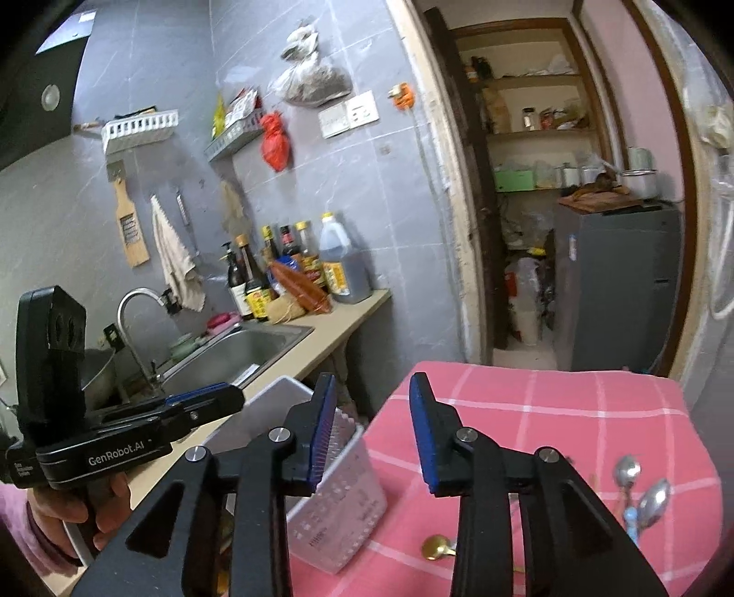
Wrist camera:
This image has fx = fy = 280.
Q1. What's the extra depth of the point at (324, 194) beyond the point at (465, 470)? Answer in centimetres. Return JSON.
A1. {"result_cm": 69.9}

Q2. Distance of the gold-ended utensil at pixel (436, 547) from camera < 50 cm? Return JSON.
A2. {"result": true}

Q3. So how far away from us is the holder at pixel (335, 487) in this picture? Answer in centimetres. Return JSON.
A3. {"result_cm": 17.4}

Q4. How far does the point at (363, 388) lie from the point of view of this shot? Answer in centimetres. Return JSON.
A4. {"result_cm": 107.9}

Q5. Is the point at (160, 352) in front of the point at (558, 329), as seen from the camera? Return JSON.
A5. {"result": true}

